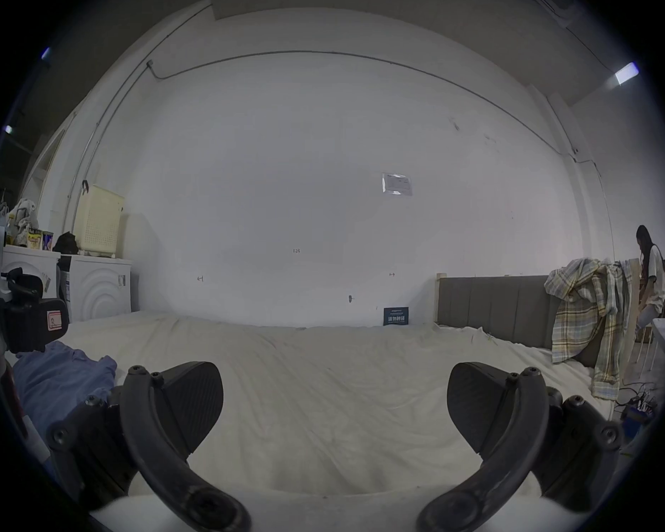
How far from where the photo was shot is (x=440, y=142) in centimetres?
139.1

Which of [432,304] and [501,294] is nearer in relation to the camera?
[501,294]

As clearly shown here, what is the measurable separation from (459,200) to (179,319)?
7.036ft

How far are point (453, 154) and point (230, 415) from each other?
83.64 inches

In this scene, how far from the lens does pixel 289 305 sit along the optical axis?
1.19 metres

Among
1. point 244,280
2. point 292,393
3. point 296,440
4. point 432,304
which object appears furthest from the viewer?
point 432,304

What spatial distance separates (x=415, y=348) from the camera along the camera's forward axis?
2.393 feet

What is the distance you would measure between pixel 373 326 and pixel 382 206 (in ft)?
2.56

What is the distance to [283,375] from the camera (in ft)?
1.69

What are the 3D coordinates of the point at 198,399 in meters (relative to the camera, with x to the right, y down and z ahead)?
(-0.055, 0.055, 0.059)

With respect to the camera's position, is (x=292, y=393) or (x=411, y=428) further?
(x=292, y=393)

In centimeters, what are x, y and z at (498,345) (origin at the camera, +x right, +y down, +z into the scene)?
(64.2, 31.1, 56.8)

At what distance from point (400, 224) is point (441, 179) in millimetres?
576

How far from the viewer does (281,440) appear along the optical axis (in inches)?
10.46

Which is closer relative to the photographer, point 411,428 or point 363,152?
point 411,428

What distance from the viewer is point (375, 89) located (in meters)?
1.36

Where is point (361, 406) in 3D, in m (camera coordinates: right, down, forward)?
(0.065, 0.318, 0.382)

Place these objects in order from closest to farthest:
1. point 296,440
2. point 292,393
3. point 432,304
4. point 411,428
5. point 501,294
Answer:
1. point 296,440
2. point 411,428
3. point 292,393
4. point 501,294
5. point 432,304

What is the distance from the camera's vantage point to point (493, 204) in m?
1.41

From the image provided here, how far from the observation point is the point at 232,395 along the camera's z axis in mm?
377

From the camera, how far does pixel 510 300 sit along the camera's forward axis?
0.60 meters

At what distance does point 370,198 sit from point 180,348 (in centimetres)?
131.6

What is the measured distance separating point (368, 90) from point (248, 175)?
52.63 inches
